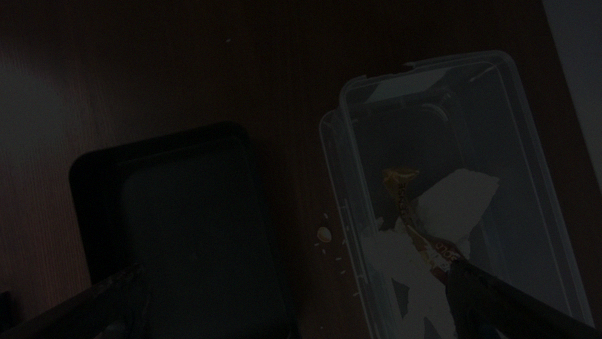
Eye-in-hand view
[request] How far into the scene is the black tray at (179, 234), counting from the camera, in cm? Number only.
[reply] 35.0
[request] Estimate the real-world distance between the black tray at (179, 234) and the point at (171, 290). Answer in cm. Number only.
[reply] 6.2
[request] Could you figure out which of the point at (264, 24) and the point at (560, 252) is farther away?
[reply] point at (264, 24)
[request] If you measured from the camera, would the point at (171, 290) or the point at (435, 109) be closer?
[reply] point at (171, 290)
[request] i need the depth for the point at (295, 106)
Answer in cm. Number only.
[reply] 38.4
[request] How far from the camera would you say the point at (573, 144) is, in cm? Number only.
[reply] 42.9
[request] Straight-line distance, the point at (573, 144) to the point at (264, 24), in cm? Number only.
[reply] 46.0
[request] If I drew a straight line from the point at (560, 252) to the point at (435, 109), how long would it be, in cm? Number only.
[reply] 20.9
